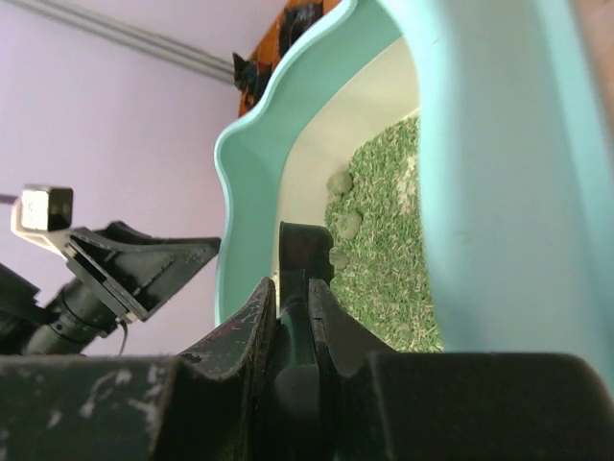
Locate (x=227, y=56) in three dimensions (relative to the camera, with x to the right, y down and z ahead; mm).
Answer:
(-176, -395, 831)

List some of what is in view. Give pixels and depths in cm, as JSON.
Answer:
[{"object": "scoop", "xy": [304, 250], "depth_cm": 18.2}]

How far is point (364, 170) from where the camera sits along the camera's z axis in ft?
1.409

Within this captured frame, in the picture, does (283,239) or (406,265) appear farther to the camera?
(406,265)

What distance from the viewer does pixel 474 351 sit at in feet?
0.426

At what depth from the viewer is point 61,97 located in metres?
0.692

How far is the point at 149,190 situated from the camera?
75.4 cm

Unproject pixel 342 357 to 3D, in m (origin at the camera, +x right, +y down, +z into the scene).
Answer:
(0.007, 0.024, 0.074)

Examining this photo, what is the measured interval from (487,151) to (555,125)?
0.046m

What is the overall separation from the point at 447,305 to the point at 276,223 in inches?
12.35

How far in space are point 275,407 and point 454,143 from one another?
0.389ft

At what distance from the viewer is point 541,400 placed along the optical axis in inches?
1.27

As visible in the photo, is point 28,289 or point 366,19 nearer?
point 366,19

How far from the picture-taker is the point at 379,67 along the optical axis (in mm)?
322

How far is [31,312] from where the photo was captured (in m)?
0.338

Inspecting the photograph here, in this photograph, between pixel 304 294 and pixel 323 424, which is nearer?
pixel 323 424

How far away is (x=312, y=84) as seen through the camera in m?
0.336

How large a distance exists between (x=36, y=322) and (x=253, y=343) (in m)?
0.350
